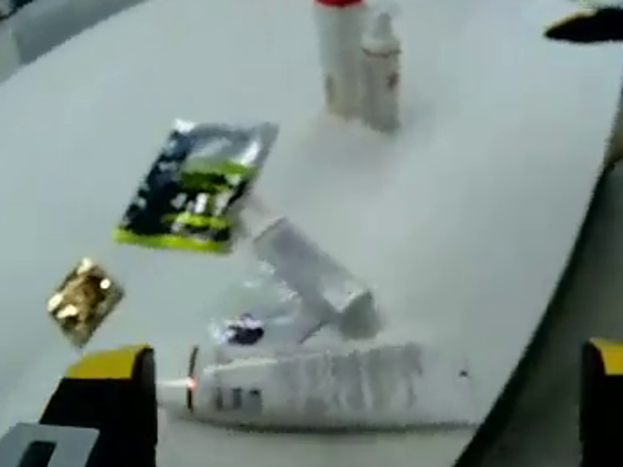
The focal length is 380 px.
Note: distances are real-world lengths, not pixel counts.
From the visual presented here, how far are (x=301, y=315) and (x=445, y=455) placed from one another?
12.5cm

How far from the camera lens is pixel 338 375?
0.193m

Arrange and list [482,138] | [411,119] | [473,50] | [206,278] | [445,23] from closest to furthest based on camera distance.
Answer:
[206,278] < [482,138] < [411,119] < [473,50] < [445,23]

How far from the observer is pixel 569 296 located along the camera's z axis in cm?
23.3

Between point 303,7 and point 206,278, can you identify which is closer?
point 206,278

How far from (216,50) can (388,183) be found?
15.59 inches

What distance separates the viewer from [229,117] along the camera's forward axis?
0.397 meters

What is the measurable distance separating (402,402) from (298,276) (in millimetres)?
97

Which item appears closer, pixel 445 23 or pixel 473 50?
pixel 473 50

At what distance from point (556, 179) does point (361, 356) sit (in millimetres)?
237

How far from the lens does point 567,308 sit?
0.228m

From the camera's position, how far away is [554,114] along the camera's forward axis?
13.47 inches

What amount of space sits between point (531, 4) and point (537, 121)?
0.507 m

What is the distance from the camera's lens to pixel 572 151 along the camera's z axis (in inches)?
11.88

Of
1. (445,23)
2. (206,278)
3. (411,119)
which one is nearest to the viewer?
(206,278)

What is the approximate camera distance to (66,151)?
1.338ft

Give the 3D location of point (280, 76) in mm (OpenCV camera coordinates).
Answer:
(-42, -195, 444)

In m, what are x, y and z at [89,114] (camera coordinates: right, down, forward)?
(-0.331, -0.161, 0.461)

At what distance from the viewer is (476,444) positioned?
0.179 m

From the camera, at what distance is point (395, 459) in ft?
0.582

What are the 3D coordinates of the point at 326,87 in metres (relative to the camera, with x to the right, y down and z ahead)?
(0.013, -0.146, 0.357)

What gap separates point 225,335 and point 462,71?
1.328ft

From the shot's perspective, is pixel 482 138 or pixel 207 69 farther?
pixel 207 69
